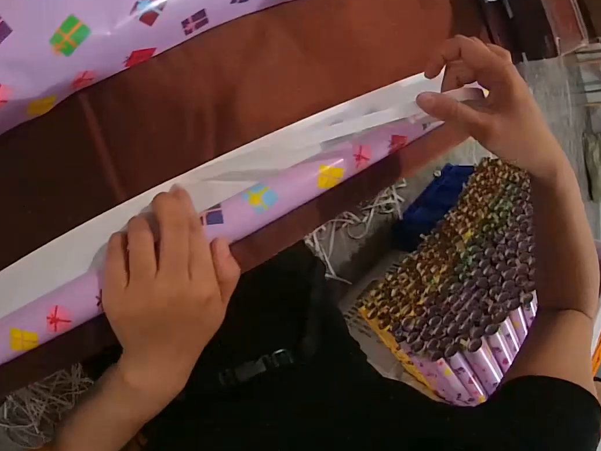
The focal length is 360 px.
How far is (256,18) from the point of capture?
0.254 metres

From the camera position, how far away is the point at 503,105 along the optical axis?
21.3 cm

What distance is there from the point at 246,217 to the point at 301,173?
5.5 cm

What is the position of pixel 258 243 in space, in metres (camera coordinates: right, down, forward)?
(-0.034, 0.014, 0.289)

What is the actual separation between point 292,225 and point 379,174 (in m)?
0.105

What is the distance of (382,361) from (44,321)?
990 mm

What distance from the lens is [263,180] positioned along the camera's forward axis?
0.262 meters

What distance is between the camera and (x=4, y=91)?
14.4cm

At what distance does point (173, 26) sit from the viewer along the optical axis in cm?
20.6

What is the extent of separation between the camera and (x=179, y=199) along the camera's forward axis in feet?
0.740

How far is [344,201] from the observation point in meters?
0.323

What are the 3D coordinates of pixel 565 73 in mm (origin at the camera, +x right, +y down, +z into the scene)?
(2301, -1206, 2202)

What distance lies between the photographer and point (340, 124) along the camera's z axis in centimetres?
25.6

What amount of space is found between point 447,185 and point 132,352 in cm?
152.4

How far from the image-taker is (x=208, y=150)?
0.848 ft

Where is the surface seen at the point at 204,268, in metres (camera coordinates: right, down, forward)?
(-0.061, 0.028, 0.222)
